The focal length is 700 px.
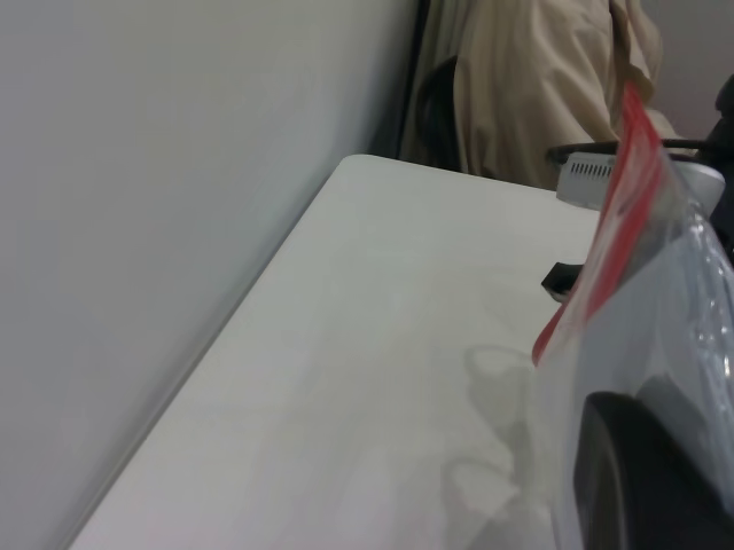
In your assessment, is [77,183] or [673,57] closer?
[77,183]

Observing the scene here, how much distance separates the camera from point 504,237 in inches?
26.14

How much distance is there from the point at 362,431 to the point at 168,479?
11.8cm

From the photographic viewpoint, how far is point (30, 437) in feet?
1.093

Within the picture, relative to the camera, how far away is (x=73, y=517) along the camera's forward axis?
37.3 cm

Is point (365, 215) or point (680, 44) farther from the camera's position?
point (680, 44)

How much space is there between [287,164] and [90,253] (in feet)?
0.872

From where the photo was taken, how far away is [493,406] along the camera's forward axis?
467mm

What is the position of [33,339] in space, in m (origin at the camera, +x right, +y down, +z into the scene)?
(-0.154, 0.026, 0.321)

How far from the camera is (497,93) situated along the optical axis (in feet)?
2.960

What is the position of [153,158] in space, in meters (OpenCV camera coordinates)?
(-0.118, -0.067, 0.377)

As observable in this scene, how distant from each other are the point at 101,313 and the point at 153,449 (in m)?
0.091

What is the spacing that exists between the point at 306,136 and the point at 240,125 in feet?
0.504

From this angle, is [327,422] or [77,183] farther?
[327,422]

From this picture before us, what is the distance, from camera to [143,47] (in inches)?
13.53

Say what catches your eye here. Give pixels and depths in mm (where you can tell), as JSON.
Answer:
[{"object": "wall", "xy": [173, 229], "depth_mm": 420}, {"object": "bag", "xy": [688, 298]}, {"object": "zipper", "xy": [625, 195]}]

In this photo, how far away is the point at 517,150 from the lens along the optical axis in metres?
0.913

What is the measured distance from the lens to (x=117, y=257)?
1.214ft
